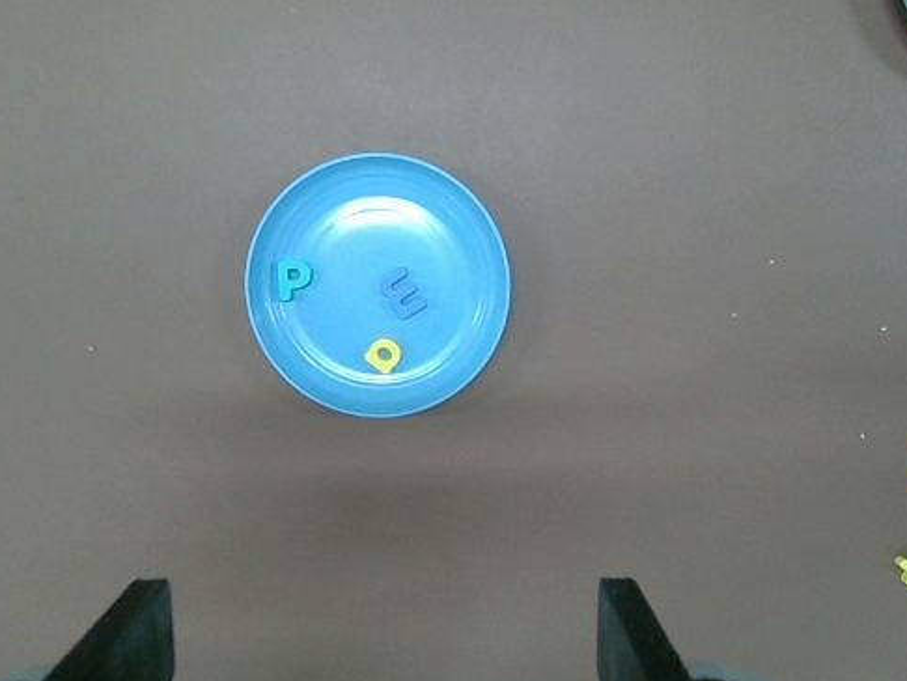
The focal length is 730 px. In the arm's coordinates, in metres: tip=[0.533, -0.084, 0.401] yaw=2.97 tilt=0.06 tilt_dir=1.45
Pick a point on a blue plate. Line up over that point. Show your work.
Blue plate: at (379, 267)
Going straight down, the gripper lands at: (418, 326)
Offset right in the picture: about -0.028 m
Offset up in the picture: about 0.046 m
Picture right, in the arm's axes = (cos(yaw), sin(yaw)) = (cos(2.97), sin(2.97)) = (-0.985, 0.171)
Picture up, in the arm's axes = (-sin(yaw), cos(yaw)) = (-0.171, -0.985)
Move = offset right * picture right + offset up * picture up = -0.028 * (-0.985, 0.171) + 0.046 * (-0.171, -0.985) = (0.020, -0.050) m
Goal = tip + move = (0.533, -0.084) + (0.020, -0.050) = (0.553, -0.134) m
Distance to move = sqrt(0.020^2 + (-0.050)^2) = 0.054 m
Lined up before the move (within 0.02 m)? 0.054 >= 0.02, so no
